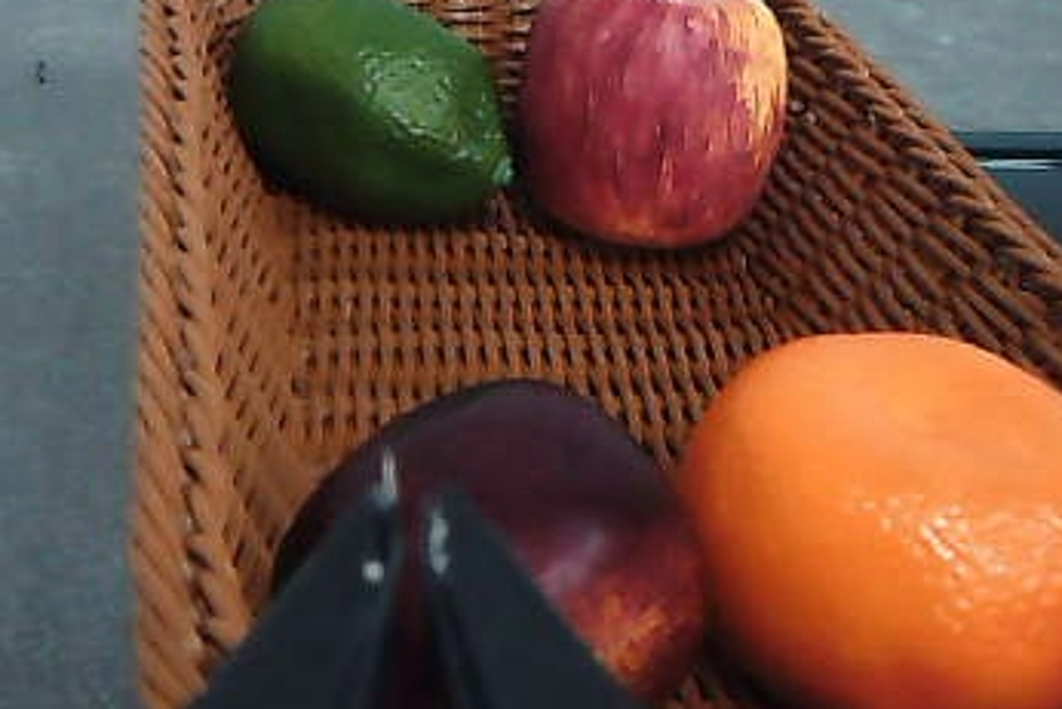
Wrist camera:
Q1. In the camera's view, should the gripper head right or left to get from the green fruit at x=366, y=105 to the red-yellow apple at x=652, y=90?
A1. Right

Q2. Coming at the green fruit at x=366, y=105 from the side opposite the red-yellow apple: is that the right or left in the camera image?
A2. Left

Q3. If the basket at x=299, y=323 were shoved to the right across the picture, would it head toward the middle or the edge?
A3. The middle

